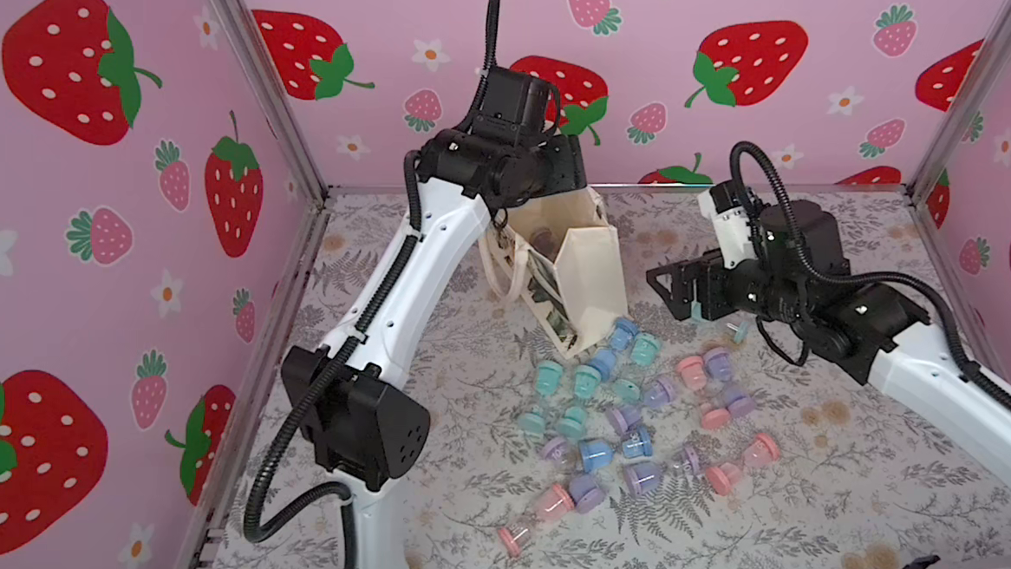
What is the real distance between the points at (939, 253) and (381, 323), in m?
1.090
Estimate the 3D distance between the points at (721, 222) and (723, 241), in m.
0.021
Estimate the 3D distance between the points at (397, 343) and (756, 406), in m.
0.624
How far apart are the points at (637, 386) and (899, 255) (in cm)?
56.5
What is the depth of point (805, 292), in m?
0.582
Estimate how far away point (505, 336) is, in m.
1.031
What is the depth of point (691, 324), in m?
1.040
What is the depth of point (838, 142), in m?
1.203
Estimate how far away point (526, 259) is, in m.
0.840
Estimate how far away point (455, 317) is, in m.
1.054
